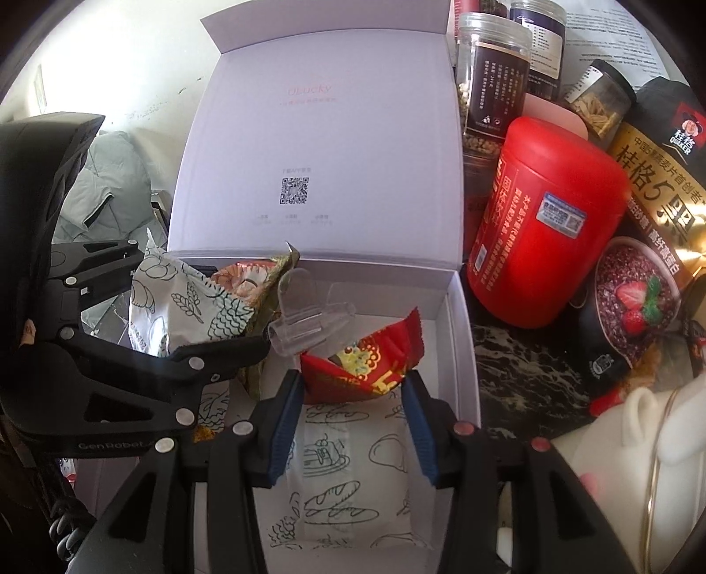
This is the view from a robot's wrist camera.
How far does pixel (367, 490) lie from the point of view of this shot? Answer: 95 millimeters.
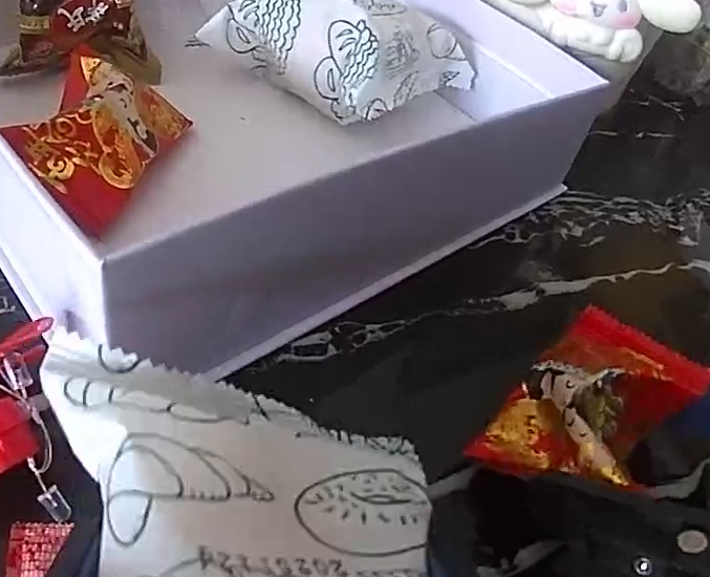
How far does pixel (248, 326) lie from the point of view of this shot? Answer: 167 millimeters.
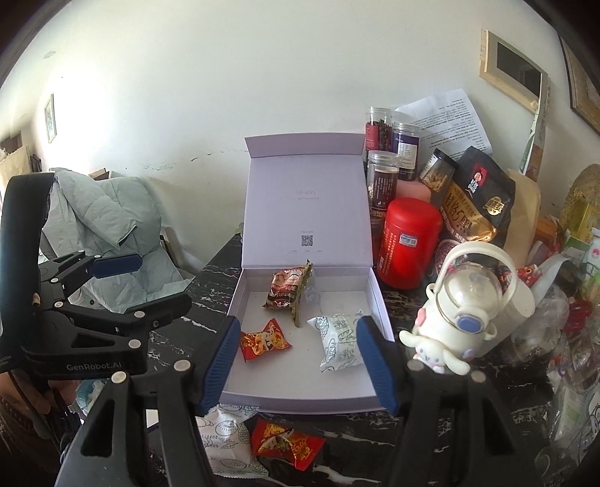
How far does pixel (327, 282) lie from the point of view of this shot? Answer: 399 millimeters.
